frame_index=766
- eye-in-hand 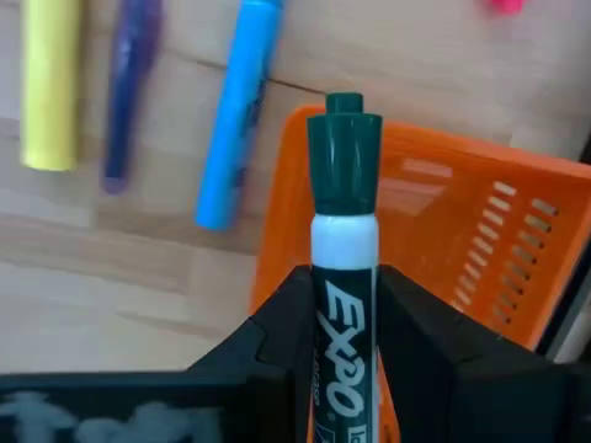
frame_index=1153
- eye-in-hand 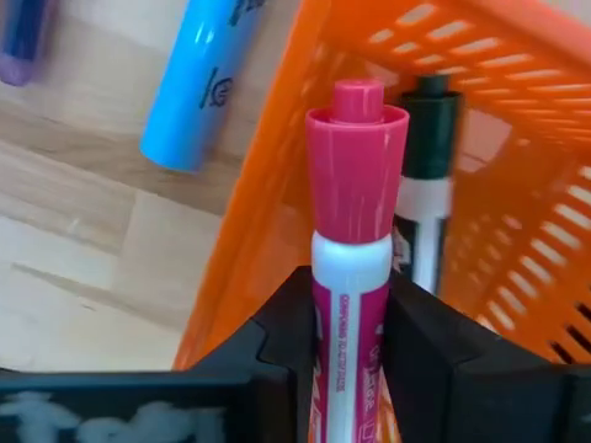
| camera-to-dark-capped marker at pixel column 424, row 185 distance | 109 mm |
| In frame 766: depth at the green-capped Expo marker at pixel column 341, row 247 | 85 mm |
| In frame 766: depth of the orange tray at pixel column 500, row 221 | 189 mm |
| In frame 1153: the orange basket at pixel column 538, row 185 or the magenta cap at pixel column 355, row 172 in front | The magenta cap |
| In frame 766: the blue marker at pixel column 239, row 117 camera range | 169 mm |
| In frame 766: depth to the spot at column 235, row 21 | 165 mm |
